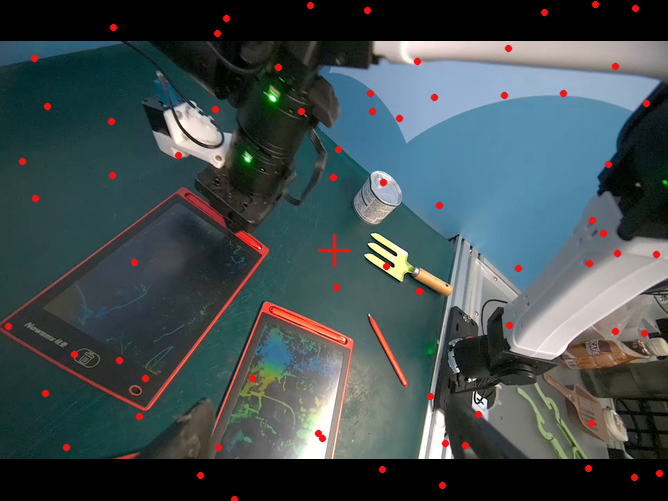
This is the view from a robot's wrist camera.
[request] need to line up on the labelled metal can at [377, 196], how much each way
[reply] The offset is 0.085 m to the right and 0.004 m up.
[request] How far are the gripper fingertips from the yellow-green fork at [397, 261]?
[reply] The fingertips are 0.379 m from the yellow-green fork at [397, 261].
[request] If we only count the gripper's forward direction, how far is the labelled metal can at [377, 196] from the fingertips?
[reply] The labelled metal can at [377, 196] is 0.355 m ahead.
